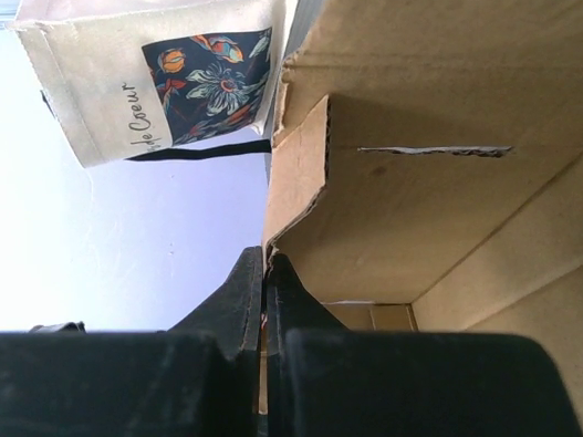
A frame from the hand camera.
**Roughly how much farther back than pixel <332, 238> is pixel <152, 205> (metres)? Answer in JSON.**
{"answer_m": 0.566}

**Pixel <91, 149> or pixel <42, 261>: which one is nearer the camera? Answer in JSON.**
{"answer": "pixel <91, 149>"}

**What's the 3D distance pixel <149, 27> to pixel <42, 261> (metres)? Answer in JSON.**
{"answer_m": 0.460}

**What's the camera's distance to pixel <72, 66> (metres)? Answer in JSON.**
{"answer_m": 0.402}

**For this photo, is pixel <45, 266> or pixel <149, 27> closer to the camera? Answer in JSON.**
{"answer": "pixel <149, 27>"}

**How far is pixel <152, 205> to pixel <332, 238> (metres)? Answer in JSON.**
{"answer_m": 0.618}

